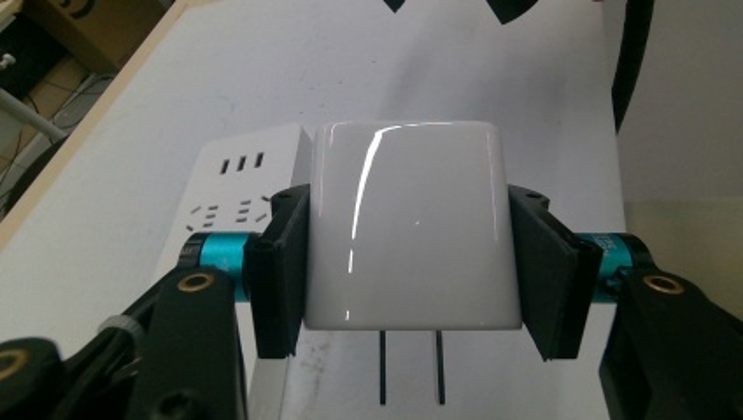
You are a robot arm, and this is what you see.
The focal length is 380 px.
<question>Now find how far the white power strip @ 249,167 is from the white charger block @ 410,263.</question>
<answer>207 mm</answer>
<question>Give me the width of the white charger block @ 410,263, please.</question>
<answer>41 mm</answer>
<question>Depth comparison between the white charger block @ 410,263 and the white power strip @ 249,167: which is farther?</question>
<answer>the white power strip</answer>
